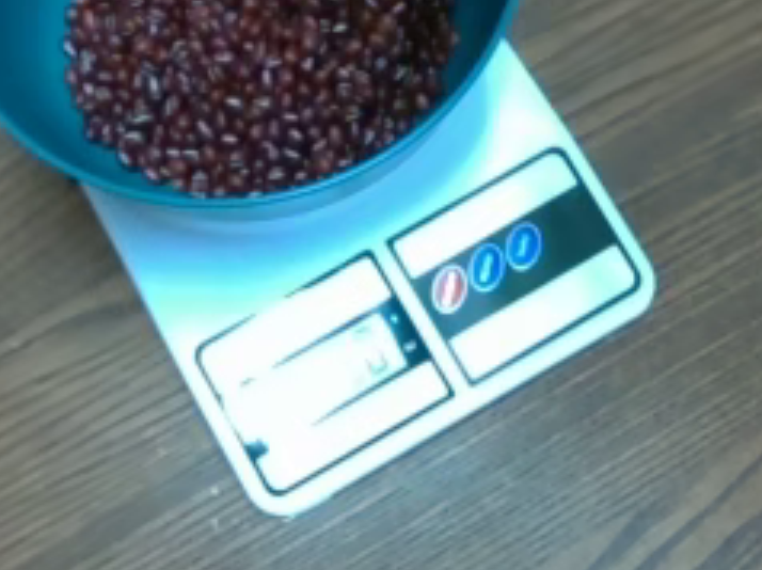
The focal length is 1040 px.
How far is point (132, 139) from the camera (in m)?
0.327
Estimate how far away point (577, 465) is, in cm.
34.4
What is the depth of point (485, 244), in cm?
34.6
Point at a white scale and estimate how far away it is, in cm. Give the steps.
Position in the image: (356, 318)
Opposite edges: (177, 363), (571, 142)
Size in pixels = sqrt((571 - 177)^2 + (363 - 142)^2) = 452 px
Actual size: about 15.1 cm
Distance = focal length * actual size / size in pixels = 1040 * 15.1 / 452 = 34.7 cm
